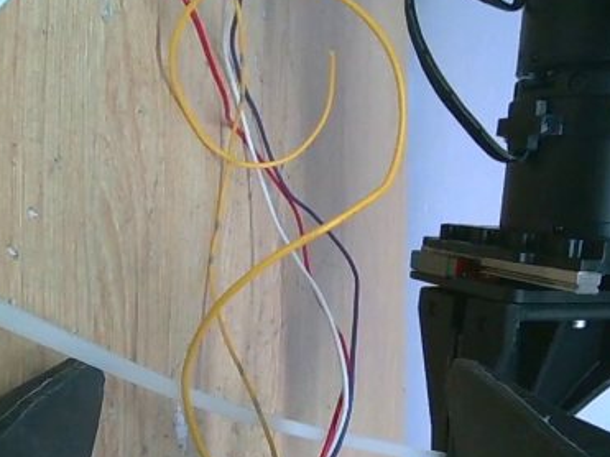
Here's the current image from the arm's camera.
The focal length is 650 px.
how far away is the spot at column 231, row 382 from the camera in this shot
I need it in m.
0.247
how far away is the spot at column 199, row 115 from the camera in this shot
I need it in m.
0.232
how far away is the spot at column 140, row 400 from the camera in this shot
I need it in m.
0.187
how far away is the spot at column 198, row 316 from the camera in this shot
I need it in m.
0.224
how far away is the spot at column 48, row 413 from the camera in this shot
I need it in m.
0.113
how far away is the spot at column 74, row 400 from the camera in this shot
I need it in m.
0.126
